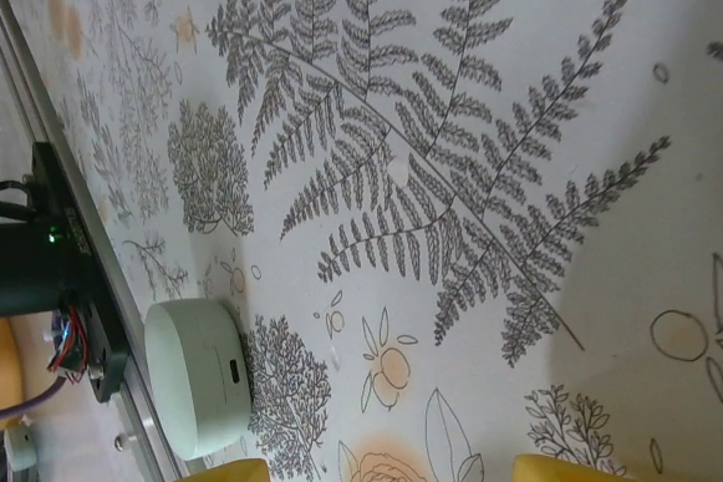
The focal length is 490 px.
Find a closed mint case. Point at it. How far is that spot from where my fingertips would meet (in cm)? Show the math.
Where the fingertips would meet: pixel (391, 480), depth ~ 9.3 cm
Closed mint case: pixel (198, 376), depth ~ 16.7 cm
Ahead = object depth - fingertip depth = 16.7 - 9.3 = 7.4 cm
Right of the fingertips ~ -6.6 cm
Down from the fingertips ~ -0.7 cm
Straight-line distance = sqrt(ahead**2 + right**2 + down**2) = sqrt(7.4**2 + (-6.6)**2 + (-0.7)**2) = 9.9 cm
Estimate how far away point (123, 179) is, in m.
0.255
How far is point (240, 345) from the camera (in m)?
0.185
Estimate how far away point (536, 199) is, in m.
0.091
